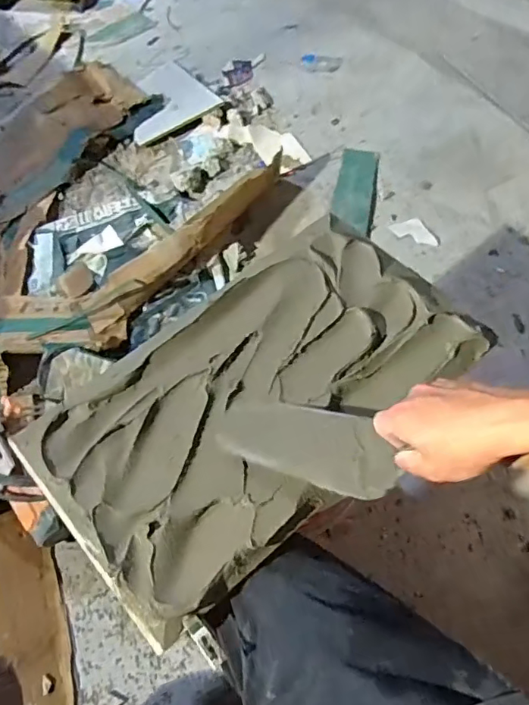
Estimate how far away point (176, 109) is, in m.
1.260
